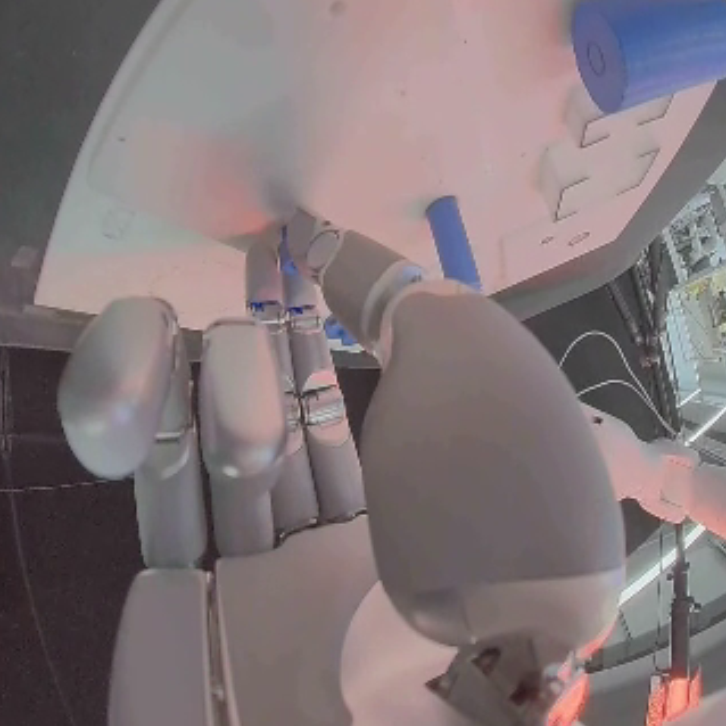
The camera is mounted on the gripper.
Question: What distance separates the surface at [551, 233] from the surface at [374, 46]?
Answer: Roughly 23.1 centimeters.

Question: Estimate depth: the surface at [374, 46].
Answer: Somewhere near 6.9 centimeters.

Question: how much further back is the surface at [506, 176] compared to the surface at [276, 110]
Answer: Looks like 6.8 centimeters.

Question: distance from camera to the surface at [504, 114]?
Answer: I'd estimate 10.5 centimeters.

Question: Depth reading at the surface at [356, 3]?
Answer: It's about 5.6 centimeters away.

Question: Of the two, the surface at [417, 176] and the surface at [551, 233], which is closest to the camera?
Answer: The surface at [417, 176] is closer to the camera.

